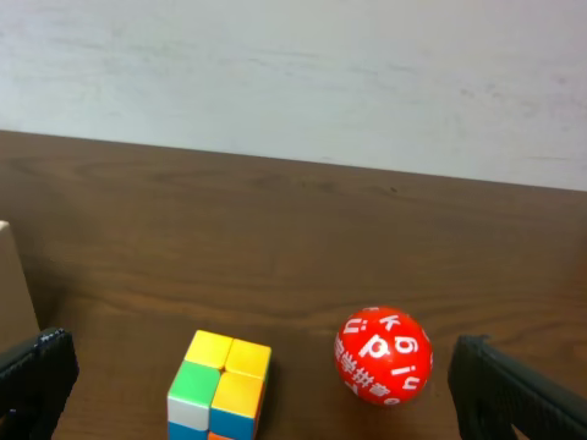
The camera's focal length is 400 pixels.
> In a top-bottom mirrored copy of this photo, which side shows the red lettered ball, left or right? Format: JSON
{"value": "right"}
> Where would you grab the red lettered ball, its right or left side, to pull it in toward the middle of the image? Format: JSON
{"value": "left"}
